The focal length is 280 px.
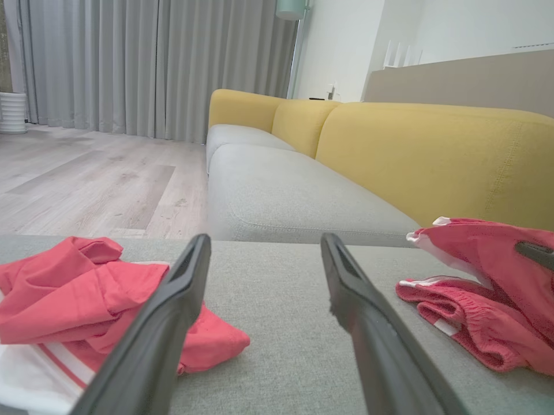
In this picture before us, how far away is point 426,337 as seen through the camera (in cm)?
28.2

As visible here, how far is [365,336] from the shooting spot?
0.234 ft

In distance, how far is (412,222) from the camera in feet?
2.617

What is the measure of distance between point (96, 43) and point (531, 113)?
3.711m

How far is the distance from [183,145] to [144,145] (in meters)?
0.452

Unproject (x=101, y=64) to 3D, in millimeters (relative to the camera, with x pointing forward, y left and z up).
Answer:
(2990, 1904, 1559)

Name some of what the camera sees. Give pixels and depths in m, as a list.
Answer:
- pale wooden floor (39, 184): 1.439 m
- white ribbed cylinder (13, 113): 2.325 m

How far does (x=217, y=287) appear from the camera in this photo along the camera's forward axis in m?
0.304

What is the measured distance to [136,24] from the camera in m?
2.955

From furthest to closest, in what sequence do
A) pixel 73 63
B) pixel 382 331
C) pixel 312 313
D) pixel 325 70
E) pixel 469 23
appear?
pixel 73 63 → pixel 325 70 → pixel 469 23 → pixel 312 313 → pixel 382 331

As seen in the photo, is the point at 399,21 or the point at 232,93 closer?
the point at 399,21

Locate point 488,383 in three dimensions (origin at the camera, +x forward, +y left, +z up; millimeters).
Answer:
(242, -188, -156)

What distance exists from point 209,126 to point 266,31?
1422 millimetres

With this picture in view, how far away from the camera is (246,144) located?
1491 mm

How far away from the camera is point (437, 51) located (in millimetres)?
1630

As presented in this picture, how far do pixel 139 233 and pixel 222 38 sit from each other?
2882 mm

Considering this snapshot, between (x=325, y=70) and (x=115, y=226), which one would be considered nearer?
(x=115, y=226)

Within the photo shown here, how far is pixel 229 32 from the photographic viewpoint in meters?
3.190
